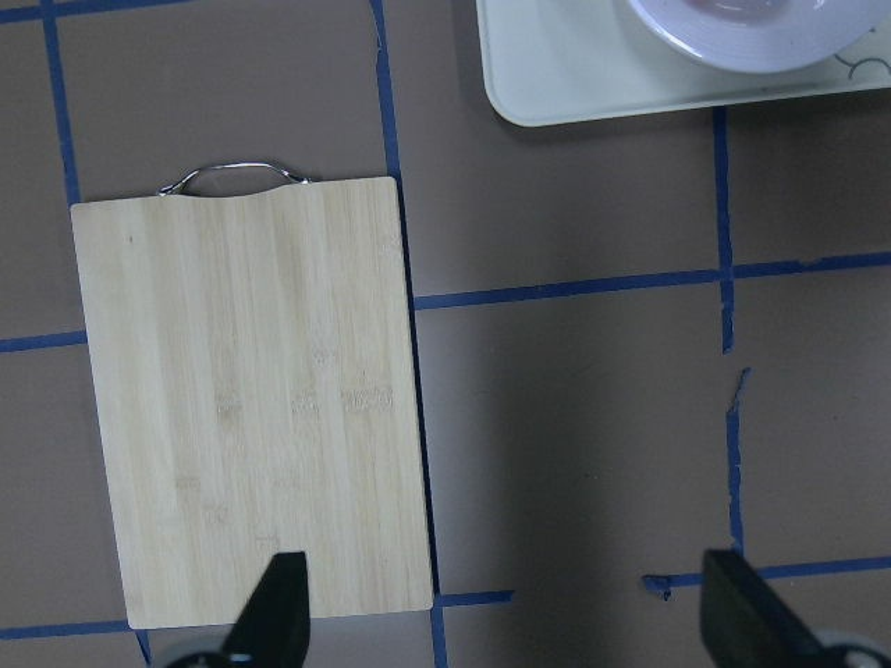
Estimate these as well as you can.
Left or right of the claw is the round plate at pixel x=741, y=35?
right
Please report the up or down distance, in the wrist camera image, between the gripper's pointing line and the round plate. Give it in m.
0.24 m up
How far in the gripper's pointing direction does the round plate lie beyond the fingertips, in m?
0.33 m
